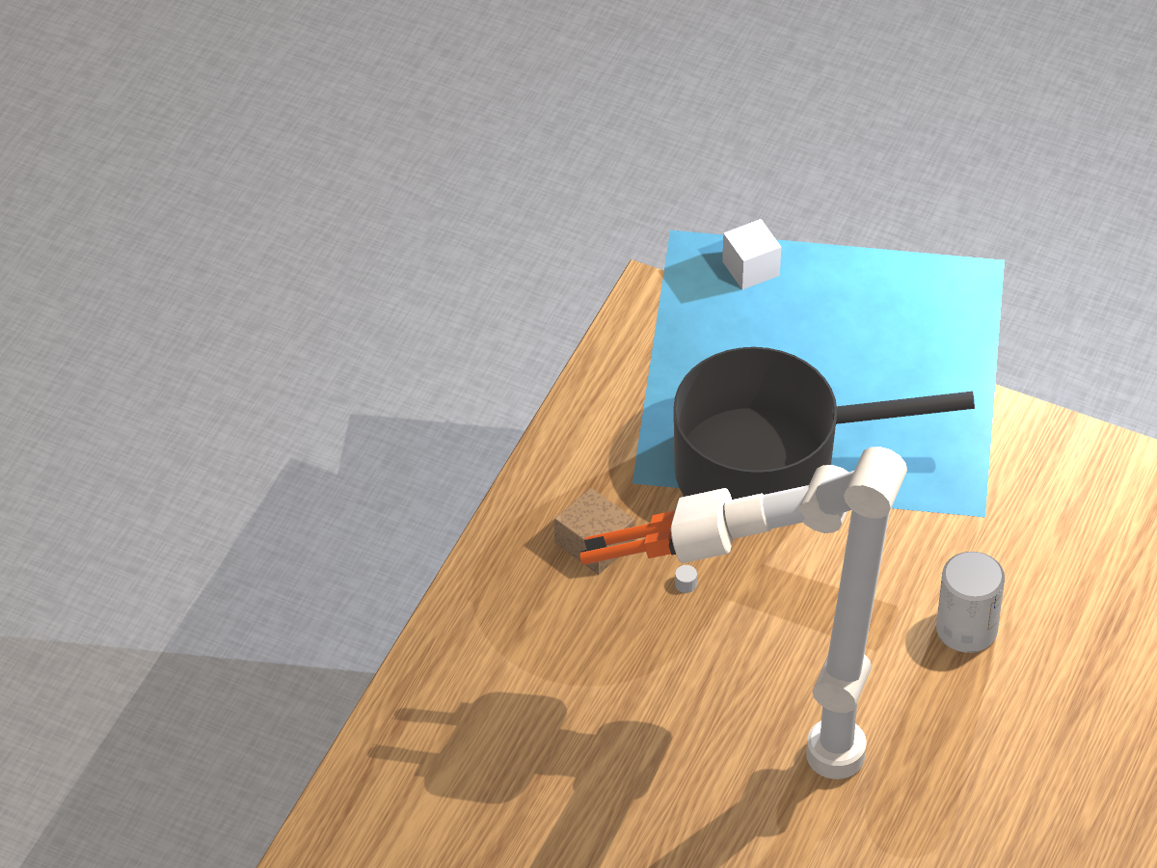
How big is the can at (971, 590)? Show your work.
Real size: about 12.3 cm
Edges: (964, 651), (976, 552)
Apparent size = sqrt((976 - 964)^2 + (651 - 552)^2) = 100 px
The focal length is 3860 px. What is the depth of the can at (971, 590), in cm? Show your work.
Depth = focal length * real size / apparent size = 3860 * 12.3 / 100 = 474.8 cm
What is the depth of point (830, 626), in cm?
464.6
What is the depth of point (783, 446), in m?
4.82
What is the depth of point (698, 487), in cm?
472.2
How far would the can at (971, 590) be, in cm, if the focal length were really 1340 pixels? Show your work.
Depth = focal length * real size / apparent size = 1340 * 12.3 / 100 = 164.8 cm
